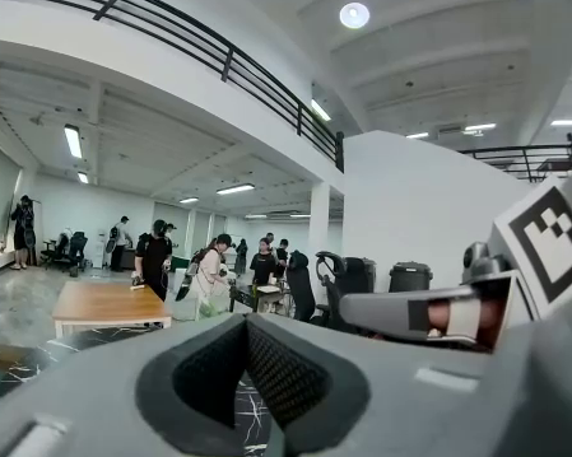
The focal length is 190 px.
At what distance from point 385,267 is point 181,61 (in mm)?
4359

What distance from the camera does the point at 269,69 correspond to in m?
2.630

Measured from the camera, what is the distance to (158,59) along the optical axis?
1083mm

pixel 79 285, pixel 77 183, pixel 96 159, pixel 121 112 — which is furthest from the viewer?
pixel 77 183

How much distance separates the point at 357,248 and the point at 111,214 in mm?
6553

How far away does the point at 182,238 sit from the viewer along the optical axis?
17.956 ft

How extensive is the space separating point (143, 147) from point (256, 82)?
2.155 m

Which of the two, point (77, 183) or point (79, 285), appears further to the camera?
point (77, 183)

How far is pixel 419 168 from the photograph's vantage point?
3.505 meters

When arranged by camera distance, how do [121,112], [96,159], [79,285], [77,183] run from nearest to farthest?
[79,285]
[121,112]
[96,159]
[77,183]

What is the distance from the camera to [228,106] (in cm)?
171.8

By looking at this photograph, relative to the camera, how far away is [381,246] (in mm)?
3722

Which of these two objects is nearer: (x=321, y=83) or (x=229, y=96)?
(x=229, y=96)

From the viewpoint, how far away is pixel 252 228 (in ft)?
21.253

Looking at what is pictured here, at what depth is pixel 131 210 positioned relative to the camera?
4641mm

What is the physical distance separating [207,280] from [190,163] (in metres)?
2.301

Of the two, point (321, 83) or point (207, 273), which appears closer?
point (207, 273)

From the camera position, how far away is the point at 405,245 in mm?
3511

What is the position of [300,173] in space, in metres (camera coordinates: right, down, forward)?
(0.242, -0.888, 3.089)

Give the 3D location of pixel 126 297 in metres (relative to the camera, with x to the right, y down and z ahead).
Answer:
(-1.611, 0.745, 1.504)

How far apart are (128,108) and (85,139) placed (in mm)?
1456

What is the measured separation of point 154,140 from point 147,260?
1.857 metres

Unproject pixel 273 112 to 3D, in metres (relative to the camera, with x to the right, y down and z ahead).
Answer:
(-0.139, -1.758, 2.651)
